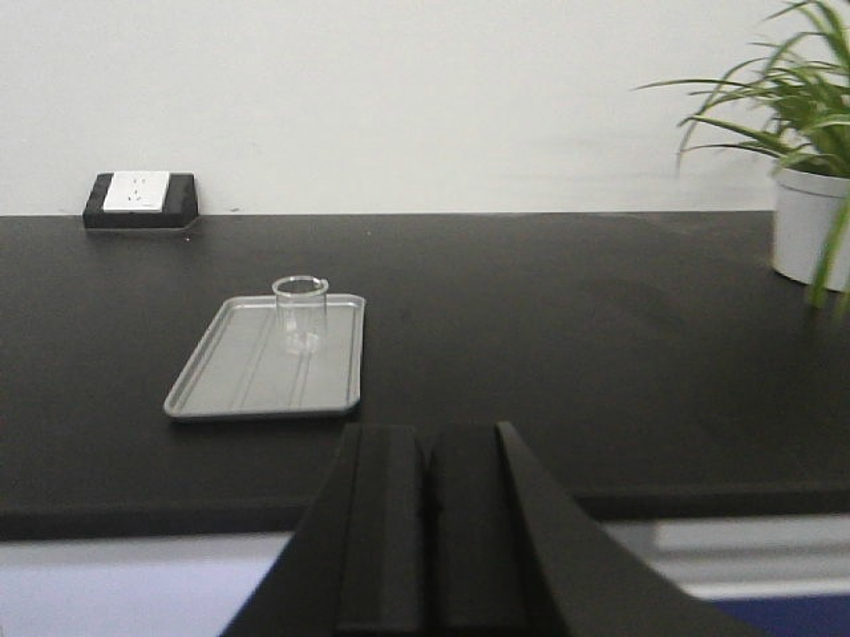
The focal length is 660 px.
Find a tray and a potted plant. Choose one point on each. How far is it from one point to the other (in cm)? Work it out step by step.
Tray: at (233, 385), depth: about 53.8 cm
Potted plant: at (804, 159), depth: about 74.1 cm
Difference across the image: about 62.4 cm
Depth difference = 74.1 - 53.8 = 20.3 cm
Distance = sqrt(difference across the image^2 + depth difference^2) = sqrt(62.4^2 + 20.3^2) = 65.6 cm
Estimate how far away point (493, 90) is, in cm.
105.6
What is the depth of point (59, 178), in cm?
106.0
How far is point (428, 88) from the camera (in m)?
1.049
